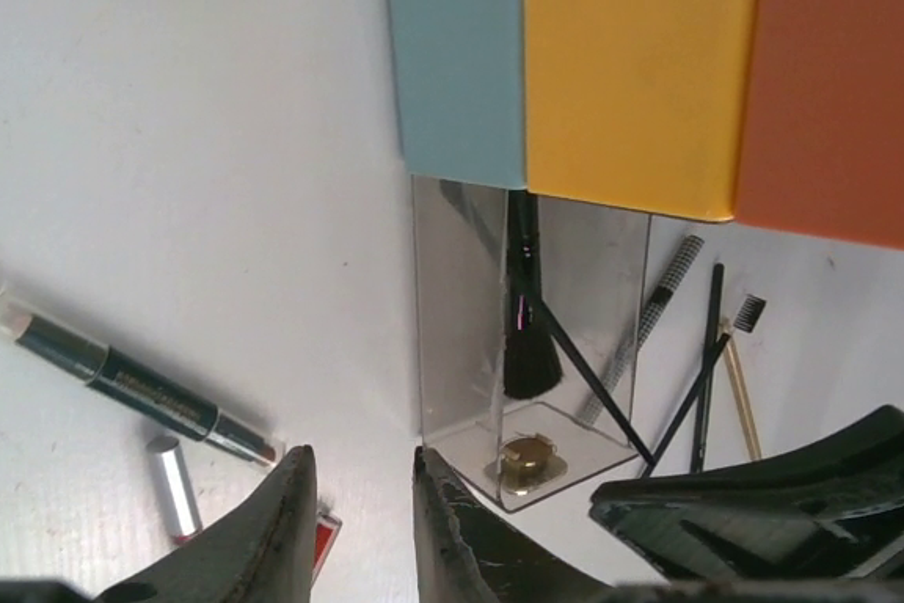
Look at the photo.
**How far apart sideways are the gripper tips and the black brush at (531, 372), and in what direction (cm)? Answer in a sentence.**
The sideways correction needed to align the end effector with the black brush at (531, 372) is 8.2 centimeters right.

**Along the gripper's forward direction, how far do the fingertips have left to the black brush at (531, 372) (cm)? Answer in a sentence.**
The approach-axis offset between the TCP and the black brush at (531, 372) is 13.4 centimeters.

